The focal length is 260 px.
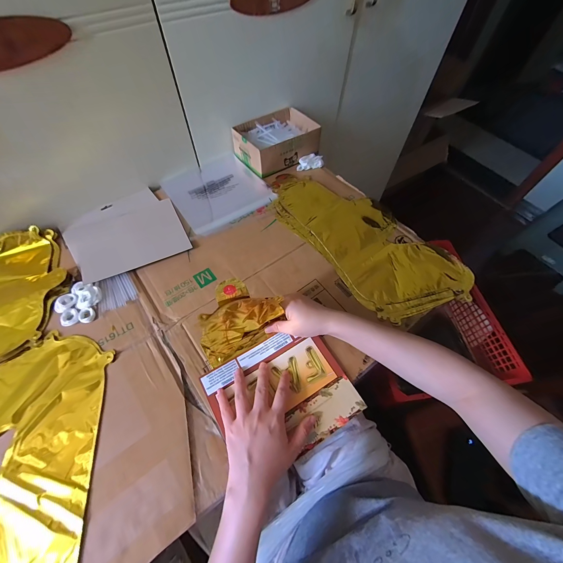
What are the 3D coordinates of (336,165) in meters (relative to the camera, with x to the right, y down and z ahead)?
(0.262, -0.555, 1.262)

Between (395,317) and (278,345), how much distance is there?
212 millimetres

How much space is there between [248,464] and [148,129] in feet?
2.289

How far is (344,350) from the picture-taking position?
42.7 centimetres

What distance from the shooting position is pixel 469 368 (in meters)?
0.343

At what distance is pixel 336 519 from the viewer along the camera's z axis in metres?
0.396

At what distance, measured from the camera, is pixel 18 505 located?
1.018 ft

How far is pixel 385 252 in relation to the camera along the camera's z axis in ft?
1.683

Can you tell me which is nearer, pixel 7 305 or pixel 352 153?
pixel 7 305

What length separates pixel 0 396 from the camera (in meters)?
0.371

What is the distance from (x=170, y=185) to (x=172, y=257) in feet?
0.723

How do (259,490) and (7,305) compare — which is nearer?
(259,490)

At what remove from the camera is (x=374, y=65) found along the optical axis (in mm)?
1049

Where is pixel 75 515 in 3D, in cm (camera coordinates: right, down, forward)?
(-24.1, 27.4, 30.9)

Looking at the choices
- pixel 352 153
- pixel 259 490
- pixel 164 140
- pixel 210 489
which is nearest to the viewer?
pixel 259 490

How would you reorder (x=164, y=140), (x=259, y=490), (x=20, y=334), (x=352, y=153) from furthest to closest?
(x=352, y=153) > (x=164, y=140) > (x=20, y=334) > (x=259, y=490)

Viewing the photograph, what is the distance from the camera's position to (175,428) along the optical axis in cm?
36.0

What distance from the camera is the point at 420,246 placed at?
1.770 ft

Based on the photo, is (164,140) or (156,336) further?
(164,140)

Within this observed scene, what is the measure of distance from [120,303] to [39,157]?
342 mm

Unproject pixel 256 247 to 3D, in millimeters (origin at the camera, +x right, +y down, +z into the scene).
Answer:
(-50, -67, 521)

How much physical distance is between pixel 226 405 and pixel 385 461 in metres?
0.345

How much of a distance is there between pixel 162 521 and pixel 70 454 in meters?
0.147
